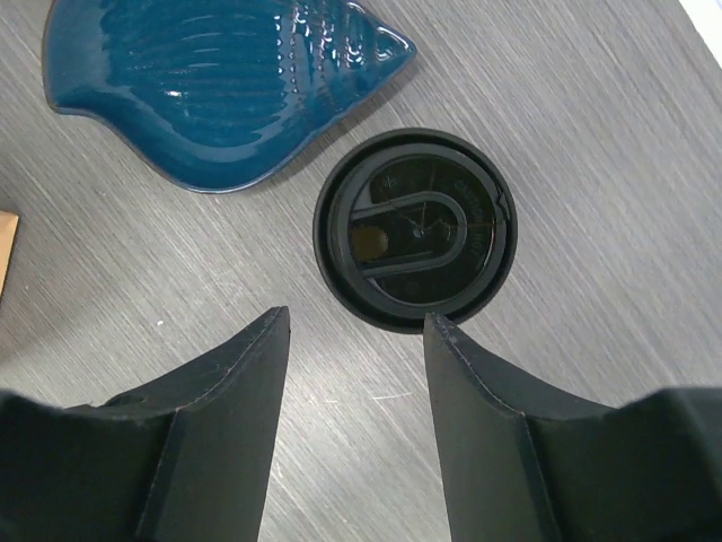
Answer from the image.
the spot at pixel (551, 130) further than 24 inches from cam
(yes/no) no
What's the z-distance of the spot at pixel (227, 50) from the camera in inches? 10.9 inches
So how far is the spot at pixel (77, 396) from the spot at pixel (328, 235) in inches? 9.4 inches
Distance from the spot at pixel (227, 50) to the spot at pixel (551, 130) in inches? 8.6 inches
In the actual world, the spot at pixel (50, 373) is how far from the spot at pixel (454, 127) in inches? 12.7 inches
